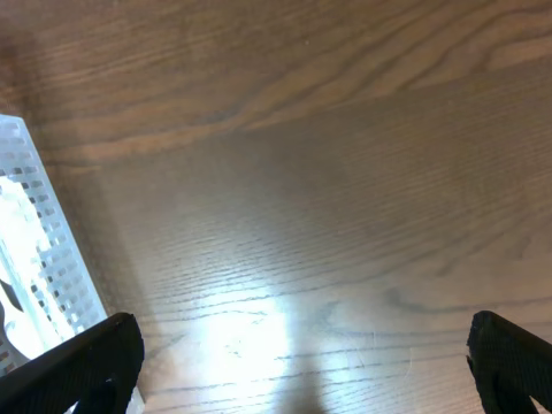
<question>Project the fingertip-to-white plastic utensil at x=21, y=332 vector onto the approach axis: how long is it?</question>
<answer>Approximately 208 mm.</answer>
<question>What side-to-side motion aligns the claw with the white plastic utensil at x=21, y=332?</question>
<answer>277 mm to the left.</answer>
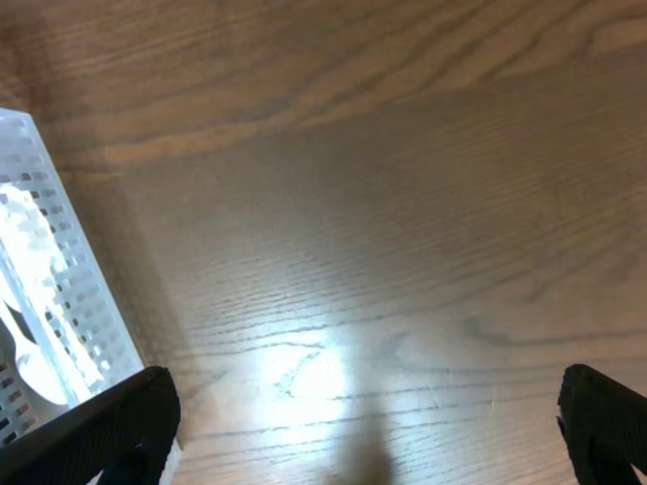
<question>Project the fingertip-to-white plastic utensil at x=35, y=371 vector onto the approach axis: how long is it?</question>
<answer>Approximately 215 mm.</answer>
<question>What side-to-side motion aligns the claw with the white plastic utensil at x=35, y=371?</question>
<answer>277 mm to the left.</answer>
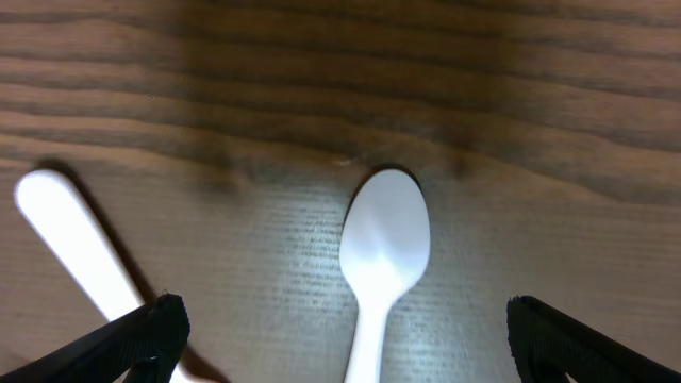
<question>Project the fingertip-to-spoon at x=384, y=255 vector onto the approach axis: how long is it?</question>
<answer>Approximately 35 mm.</answer>
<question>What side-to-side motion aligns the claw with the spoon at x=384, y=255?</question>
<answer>16 mm to the right.</answer>
